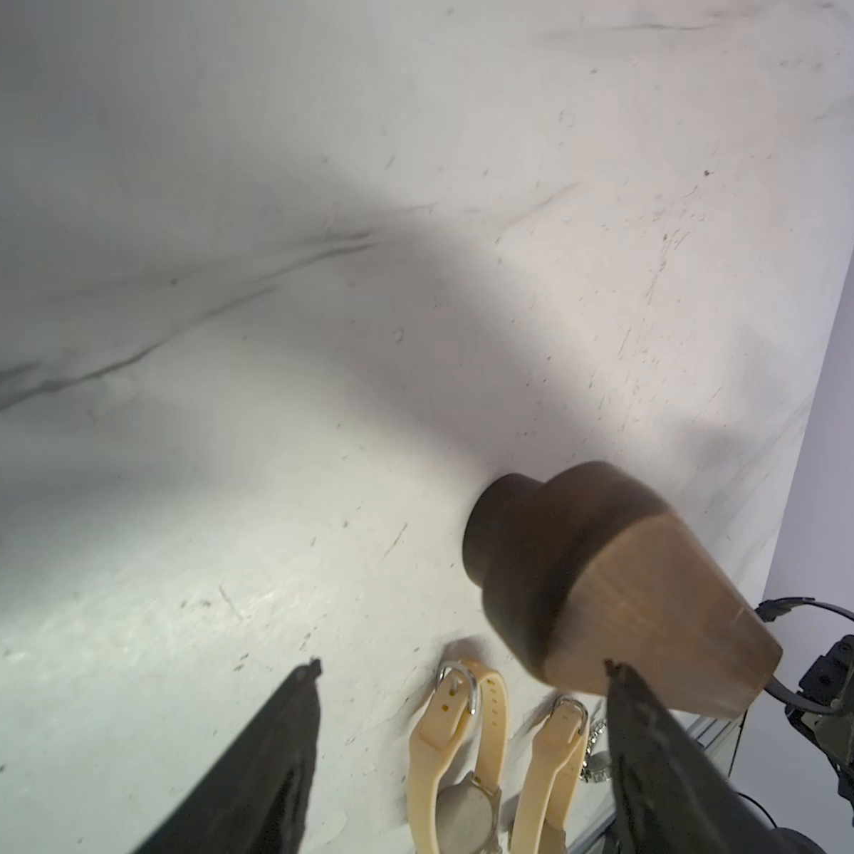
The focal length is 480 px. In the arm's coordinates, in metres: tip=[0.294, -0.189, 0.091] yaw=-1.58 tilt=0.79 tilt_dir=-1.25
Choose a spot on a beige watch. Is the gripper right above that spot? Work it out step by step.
Beige watch: pixel (454, 816)
Spot straight below the gripper: (304, 556)
Offset right in the image ≈ 0.053 m
Offset up in the image ≈ -0.136 m
Image right, in the arm's axes = (cos(yaw), sin(yaw)) = (cos(-1.58), sin(-1.58)) = (-0.009, -1.000)
Image up, in the arm's axes = (-sin(yaw), cos(yaw)) = (1.000, -0.009)
Move = offset right × image right + offset up × image up = 0.053 × (-0.009, -1.000) + (-0.136) × (1.000, -0.009) = (-0.136, -0.052) m
New position = tip + move = (0.294, -0.189) + (-0.136, -0.052) = (0.158, -0.241) m
Distance to move = √((-0.136)² + (-0.052)²) = 0.146 m
Lined up (within 0.02 m)? 0.146 ≥ 0.02, so no
